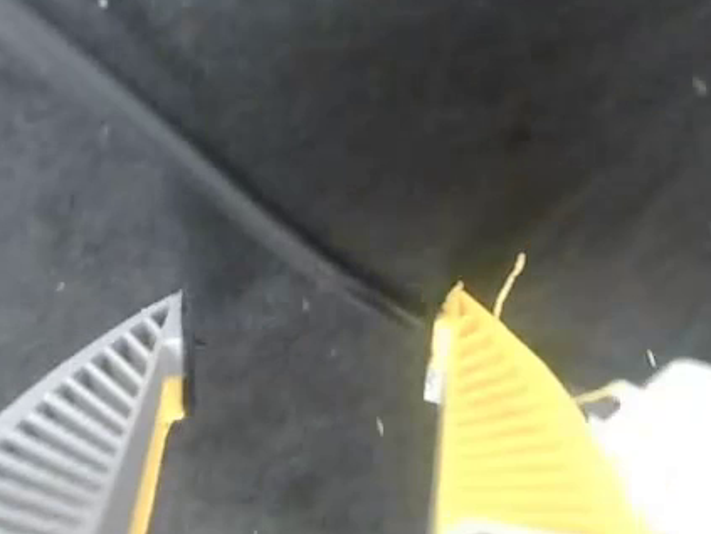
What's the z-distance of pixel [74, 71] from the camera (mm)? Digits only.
93
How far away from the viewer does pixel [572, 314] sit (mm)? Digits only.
132
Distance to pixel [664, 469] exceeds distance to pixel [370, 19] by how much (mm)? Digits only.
67
